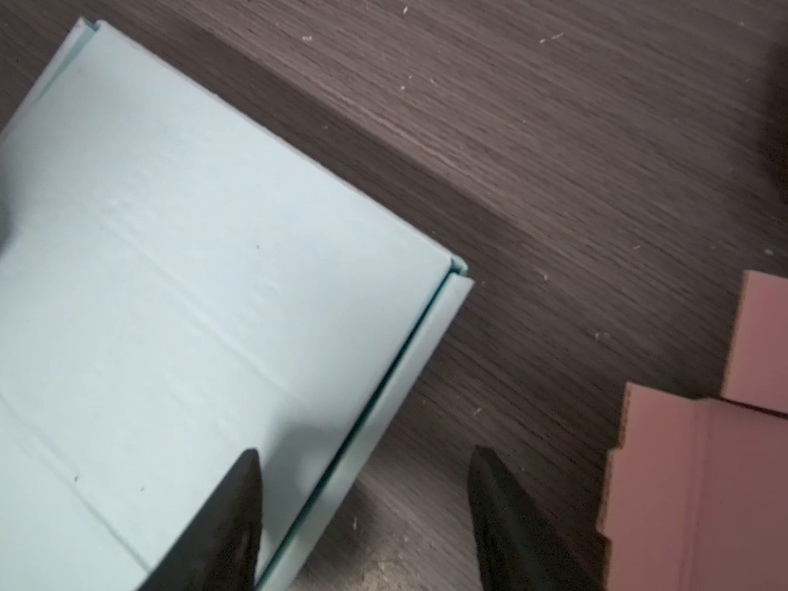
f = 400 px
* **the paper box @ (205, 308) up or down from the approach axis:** Up.
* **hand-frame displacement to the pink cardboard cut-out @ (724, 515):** Right by 11.0 cm, then down by 3.8 cm, then forward by 1.1 cm.
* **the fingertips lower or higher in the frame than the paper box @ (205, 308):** Lower.
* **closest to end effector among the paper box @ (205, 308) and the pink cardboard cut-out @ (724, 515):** The paper box.
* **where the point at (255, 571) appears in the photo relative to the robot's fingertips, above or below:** Below.
